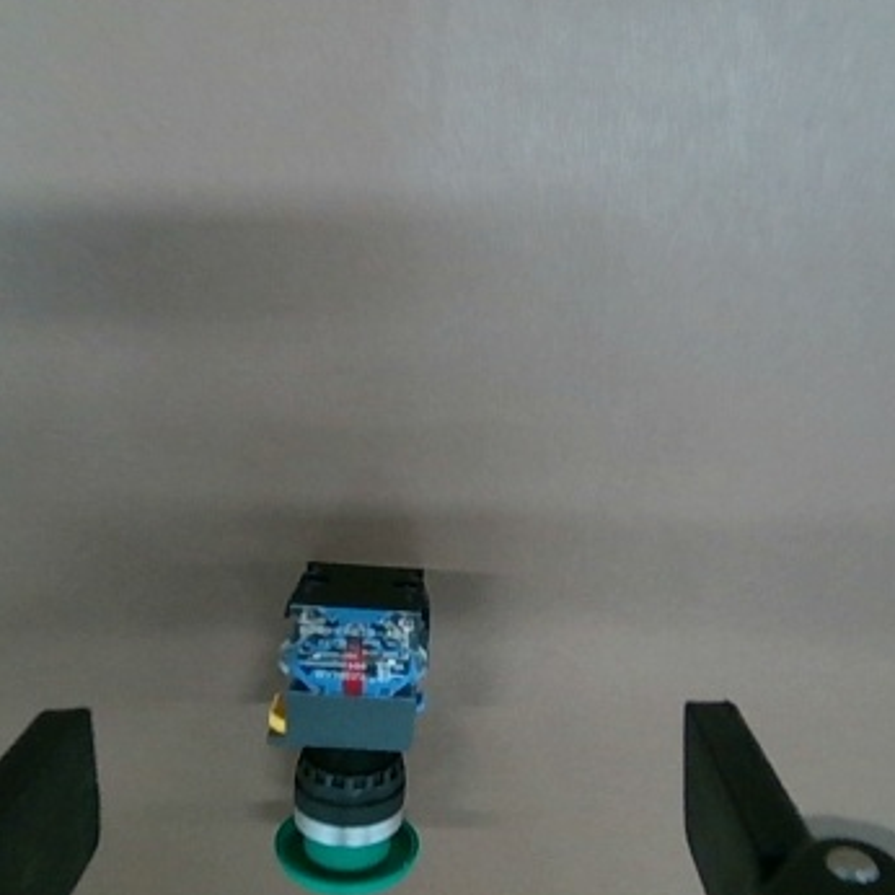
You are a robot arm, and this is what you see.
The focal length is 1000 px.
Point to the button. (Use "n/a" if it's out of view.) (x=350, y=728)
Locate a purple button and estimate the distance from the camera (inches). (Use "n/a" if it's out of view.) n/a
